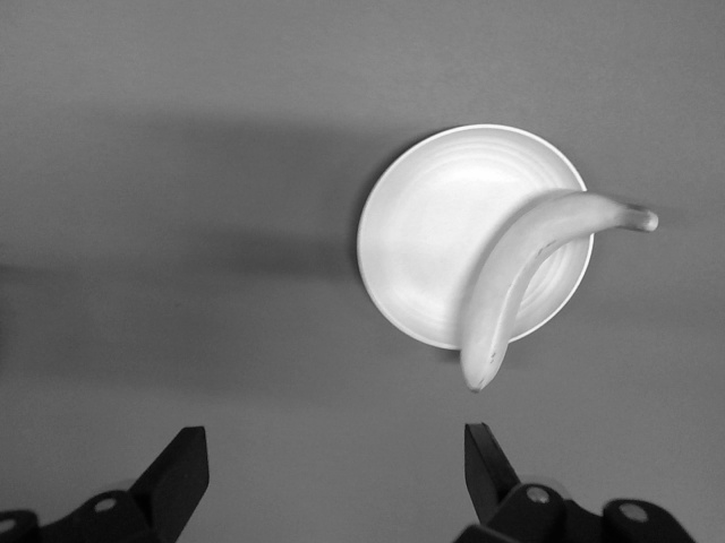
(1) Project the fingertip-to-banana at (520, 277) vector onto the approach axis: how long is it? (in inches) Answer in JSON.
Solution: {"estimate_in": 7.4}
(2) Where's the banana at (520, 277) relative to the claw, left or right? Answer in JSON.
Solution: {"estimate": "right"}
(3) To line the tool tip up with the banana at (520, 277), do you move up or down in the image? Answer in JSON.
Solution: {"estimate": "up"}
